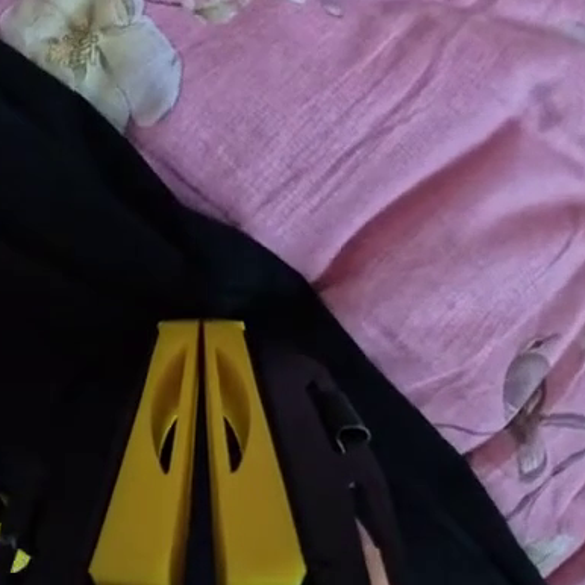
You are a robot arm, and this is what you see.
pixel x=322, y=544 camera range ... 2.5 inches.
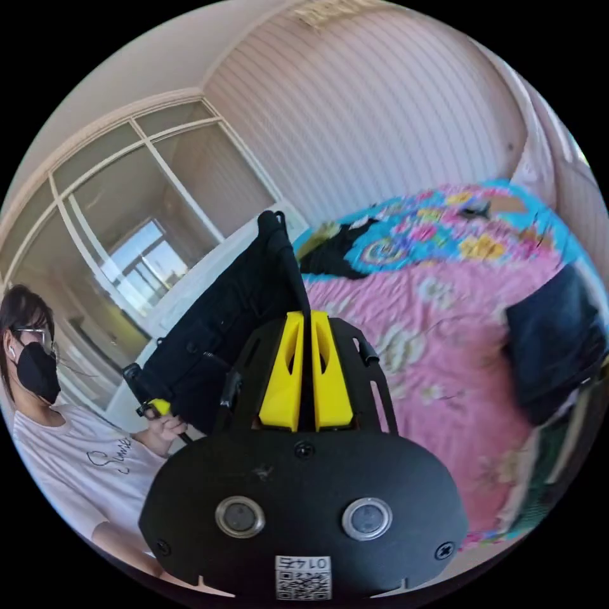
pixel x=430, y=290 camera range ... 19.2 inches.
